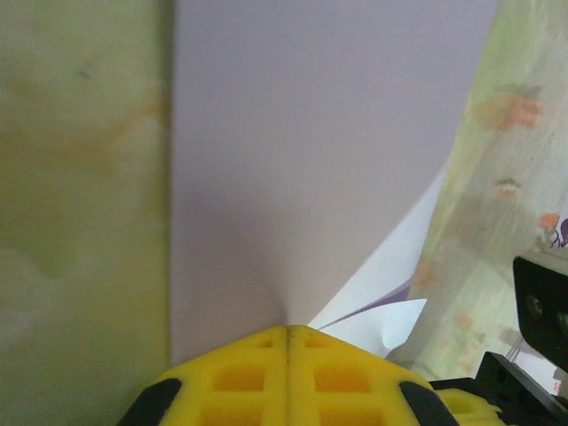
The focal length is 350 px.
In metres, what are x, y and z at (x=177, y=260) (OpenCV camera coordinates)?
(-0.020, 0.009, 0.065)

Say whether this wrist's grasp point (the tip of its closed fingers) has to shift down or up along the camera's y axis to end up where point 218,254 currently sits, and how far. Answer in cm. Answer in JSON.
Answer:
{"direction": "up", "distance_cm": 2.1}

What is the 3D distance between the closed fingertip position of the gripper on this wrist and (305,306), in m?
0.009

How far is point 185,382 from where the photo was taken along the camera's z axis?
63 millimetres

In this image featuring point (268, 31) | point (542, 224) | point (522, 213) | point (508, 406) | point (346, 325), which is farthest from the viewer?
point (542, 224)

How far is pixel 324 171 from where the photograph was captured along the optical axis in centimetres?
9.2

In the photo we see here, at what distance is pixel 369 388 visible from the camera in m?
0.06

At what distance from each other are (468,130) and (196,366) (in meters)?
0.15

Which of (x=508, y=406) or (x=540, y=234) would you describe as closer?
(x=508, y=406)

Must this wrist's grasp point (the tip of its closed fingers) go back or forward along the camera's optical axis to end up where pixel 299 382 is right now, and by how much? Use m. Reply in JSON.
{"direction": "back", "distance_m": 0.032}

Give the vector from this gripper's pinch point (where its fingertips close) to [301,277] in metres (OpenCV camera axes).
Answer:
(0.004, -0.012, 0.002)

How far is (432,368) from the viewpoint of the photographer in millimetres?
221

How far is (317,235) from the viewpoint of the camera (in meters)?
0.10

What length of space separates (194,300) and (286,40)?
0.06 metres

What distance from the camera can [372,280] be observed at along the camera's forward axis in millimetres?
128

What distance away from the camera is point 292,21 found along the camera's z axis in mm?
71

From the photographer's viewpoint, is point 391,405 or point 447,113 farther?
point 447,113

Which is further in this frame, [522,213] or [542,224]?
[542,224]

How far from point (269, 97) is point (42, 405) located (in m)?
0.07

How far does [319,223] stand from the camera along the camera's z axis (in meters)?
0.10

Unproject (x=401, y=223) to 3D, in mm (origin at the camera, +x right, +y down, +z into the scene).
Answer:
(45, 4, 133)

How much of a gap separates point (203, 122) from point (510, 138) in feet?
0.70

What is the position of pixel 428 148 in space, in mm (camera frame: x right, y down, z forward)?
(55, -24, 132)

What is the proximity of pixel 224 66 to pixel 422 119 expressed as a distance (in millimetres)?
85

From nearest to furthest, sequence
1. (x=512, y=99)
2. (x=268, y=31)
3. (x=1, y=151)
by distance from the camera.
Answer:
(x=1, y=151) → (x=268, y=31) → (x=512, y=99)

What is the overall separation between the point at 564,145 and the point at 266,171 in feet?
1.41

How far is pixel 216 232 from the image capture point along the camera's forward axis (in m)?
0.07
